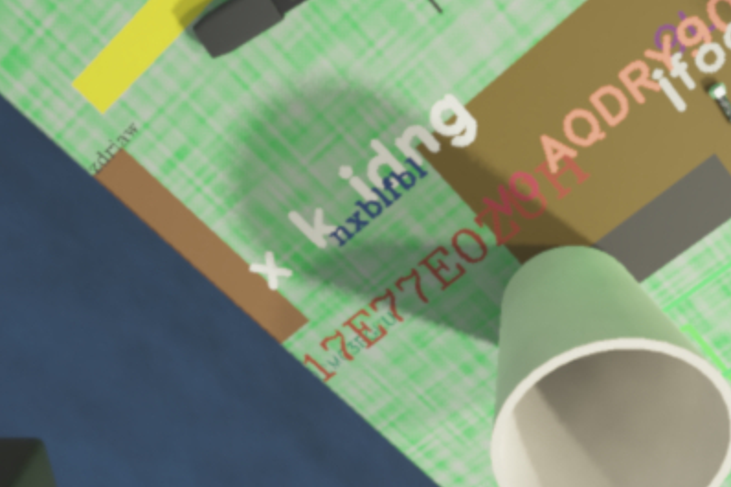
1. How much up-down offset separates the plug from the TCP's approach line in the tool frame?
0.5 in up.
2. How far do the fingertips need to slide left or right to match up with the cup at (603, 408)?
2.8 in to the right.
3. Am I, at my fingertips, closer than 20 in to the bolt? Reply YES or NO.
YES.
